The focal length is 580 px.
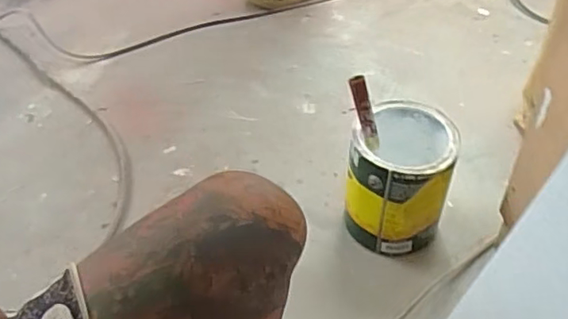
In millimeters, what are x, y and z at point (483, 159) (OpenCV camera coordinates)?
(405, 1, 1176)

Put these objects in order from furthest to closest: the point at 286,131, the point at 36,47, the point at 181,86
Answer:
the point at 36,47, the point at 181,86, the point at 286,131

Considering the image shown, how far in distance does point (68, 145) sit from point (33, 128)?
0.110 m

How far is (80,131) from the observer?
4.264ft

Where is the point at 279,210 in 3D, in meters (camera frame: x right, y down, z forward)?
(-0.004, 0.044, 0.500)

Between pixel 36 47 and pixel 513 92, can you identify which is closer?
pixel 513 92

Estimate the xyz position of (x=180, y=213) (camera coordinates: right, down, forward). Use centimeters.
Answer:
(-8.7, 4.5, 48.8)

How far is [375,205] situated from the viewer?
35.71 inches

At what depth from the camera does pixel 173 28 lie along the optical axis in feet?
5.100

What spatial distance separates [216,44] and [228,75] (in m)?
0.173

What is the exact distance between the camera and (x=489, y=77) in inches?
53.37

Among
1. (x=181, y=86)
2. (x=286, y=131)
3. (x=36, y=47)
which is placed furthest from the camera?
(x=36, y=47)

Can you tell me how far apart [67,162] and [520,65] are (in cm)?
107.5

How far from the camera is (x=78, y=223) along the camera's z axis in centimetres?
107.6

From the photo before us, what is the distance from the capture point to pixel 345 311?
2.990 feet

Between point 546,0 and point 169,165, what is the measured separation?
1151mm

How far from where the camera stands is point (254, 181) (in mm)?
511

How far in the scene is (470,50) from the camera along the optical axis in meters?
1.435

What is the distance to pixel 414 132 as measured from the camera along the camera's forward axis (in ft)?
3.288

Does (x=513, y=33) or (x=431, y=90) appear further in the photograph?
(x=513, y=33)

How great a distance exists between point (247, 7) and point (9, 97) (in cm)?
68.0

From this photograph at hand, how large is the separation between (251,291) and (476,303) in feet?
0.794

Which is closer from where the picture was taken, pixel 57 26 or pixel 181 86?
pixel 181 86
